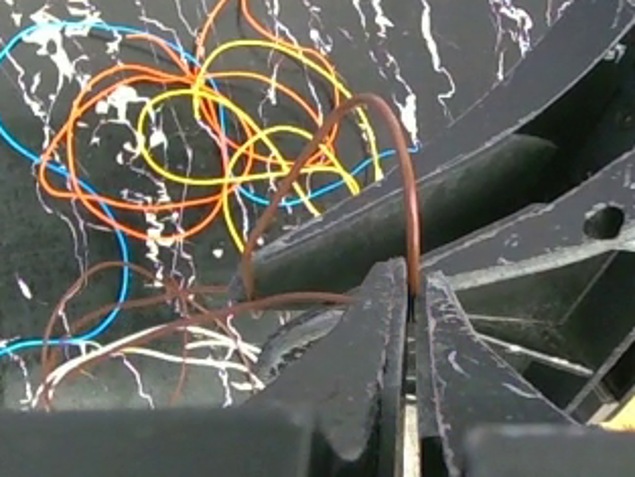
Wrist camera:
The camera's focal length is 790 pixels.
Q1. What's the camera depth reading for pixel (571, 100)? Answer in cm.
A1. About 18.7 centimeters

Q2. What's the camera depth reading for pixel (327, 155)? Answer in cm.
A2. About 50.8 centimeters

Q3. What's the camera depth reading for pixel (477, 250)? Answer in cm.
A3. About 17.0 centimeters

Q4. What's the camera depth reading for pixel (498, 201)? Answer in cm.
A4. About 20.0 centimeters

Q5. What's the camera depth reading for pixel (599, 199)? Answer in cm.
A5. About 16.5 centimeters

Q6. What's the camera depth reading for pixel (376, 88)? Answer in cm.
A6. About 53.6 centimeters

